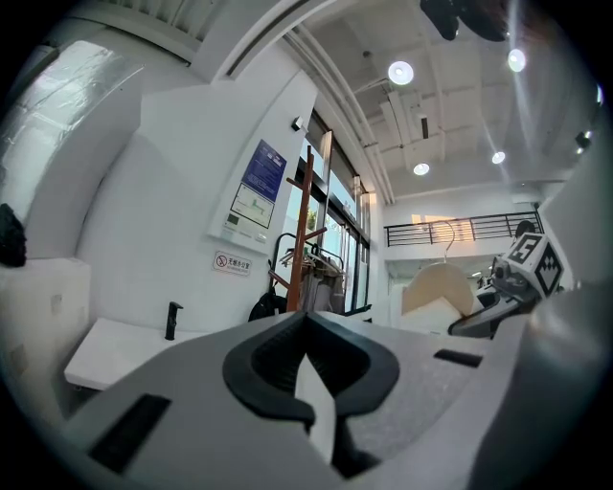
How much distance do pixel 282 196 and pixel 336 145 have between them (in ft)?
10.604

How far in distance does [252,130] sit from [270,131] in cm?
19.3

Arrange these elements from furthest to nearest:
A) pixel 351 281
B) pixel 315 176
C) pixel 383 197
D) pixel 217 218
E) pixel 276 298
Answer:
1. pixel 383 197
2. pixel 351 281
3. pixel 315 176
4. pixel 276 298
5. pixel 217 218

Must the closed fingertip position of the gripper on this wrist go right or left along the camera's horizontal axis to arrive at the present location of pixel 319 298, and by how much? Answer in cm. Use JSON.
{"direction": "right", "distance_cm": 13.2}

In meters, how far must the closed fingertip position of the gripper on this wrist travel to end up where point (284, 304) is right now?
0.902

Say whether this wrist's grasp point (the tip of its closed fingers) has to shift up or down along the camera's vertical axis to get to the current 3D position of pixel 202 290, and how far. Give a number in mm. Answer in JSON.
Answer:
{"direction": "down", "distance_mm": 215}

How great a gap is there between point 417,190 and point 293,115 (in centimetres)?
527.9

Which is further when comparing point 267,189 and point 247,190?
point 267,189

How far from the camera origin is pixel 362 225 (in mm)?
4297

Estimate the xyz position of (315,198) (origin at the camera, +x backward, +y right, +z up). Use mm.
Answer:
(-2281, 174, 703)

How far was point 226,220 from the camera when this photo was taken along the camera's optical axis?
0.781 meters

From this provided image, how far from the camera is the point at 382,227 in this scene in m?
5.020

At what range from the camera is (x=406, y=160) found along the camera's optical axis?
4243mm

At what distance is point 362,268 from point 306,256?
129.85 inches

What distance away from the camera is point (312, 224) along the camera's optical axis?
7.165 feet

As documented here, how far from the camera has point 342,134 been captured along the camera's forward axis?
3102 mm

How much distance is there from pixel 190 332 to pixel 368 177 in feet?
17.743

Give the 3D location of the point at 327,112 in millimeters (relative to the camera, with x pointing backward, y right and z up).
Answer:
(-2609, 505, 2944)

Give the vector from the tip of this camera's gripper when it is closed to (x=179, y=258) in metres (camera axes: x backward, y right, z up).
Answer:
(-0.485, -0.643, -0.034)

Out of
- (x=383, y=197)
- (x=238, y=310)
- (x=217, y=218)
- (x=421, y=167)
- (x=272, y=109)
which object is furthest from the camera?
(x=383, y=197)

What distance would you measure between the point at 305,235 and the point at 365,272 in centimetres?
421.5

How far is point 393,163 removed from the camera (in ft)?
15.043

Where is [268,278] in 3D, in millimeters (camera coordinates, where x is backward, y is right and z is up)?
(-1016, -263, -272)

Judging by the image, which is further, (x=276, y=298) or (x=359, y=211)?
(x=359, y=211)

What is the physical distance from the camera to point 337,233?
2.793 metres

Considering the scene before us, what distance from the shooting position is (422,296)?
0.152 meters
